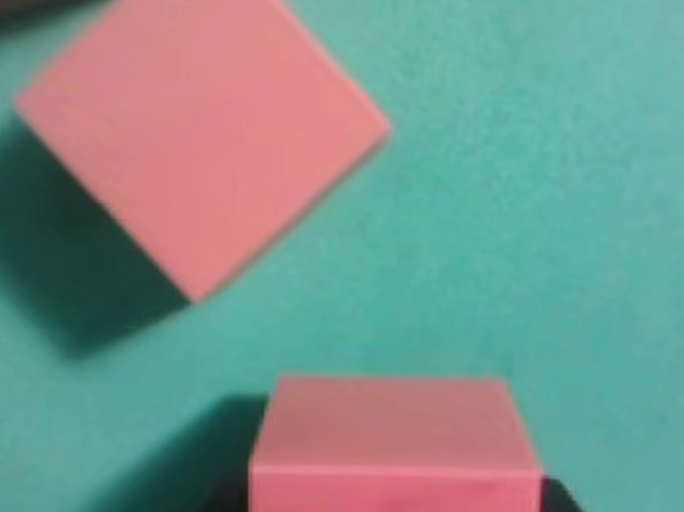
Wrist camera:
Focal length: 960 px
**Question:** What's the camera depth reading for the tilted cube seen at (202, 137), in mm?
**Answer:** About 107 millimeters.

**Question:** What's the camera depth reading for the surface at (358, 94), in mm?
**Answer:** About 106 millimeters.

**Question:** What's the camera depth reading for the surface at (450, 71), in mm?
**Answer:** About 135 millimeters.

**Question:** What's the camera depth reading for the surface at (518, 30), in mm?
**Answer:** About 134 millimeters.

**Question:** What's the camera depth reading for the surface at (636, 251), in mm?
**Answer:** About 135 millimeters.

